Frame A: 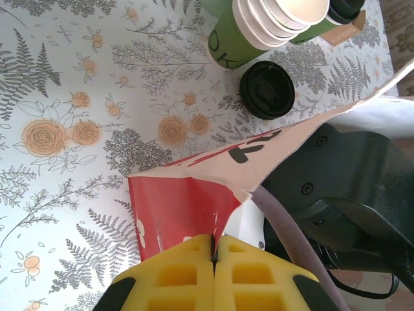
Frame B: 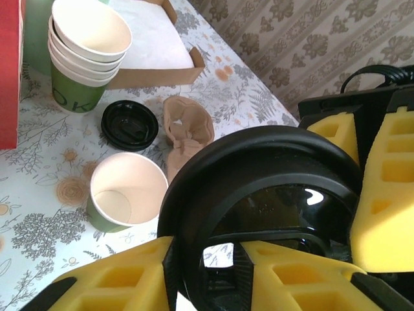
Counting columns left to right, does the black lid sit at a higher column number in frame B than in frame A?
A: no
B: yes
A
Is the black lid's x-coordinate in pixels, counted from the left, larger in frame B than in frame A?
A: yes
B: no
B
